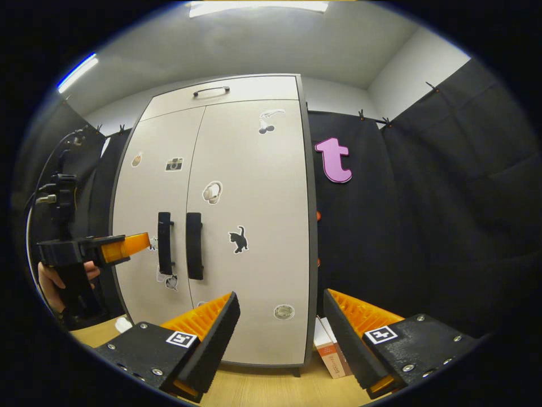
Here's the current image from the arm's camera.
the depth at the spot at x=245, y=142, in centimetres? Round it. 38 centimetres
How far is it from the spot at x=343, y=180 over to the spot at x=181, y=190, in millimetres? 716 millimetres
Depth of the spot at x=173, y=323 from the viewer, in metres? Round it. 0.08 metres
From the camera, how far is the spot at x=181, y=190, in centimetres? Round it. 36 centimetres
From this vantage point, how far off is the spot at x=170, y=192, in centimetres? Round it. 36 centimetres
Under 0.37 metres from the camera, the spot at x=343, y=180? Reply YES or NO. NO
